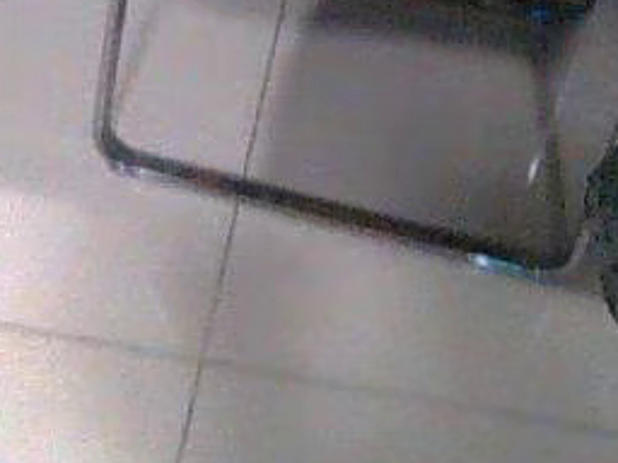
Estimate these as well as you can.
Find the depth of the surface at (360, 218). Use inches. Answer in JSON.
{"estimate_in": 37.6}
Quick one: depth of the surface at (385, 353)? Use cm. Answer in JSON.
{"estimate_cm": 88.5}
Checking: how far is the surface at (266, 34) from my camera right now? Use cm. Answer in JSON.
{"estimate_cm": 109.1}
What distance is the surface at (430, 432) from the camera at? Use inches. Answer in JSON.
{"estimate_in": 33.4}
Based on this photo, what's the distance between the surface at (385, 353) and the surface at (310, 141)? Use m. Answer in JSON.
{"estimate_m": 0.242}
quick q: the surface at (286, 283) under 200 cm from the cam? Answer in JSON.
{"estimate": true}
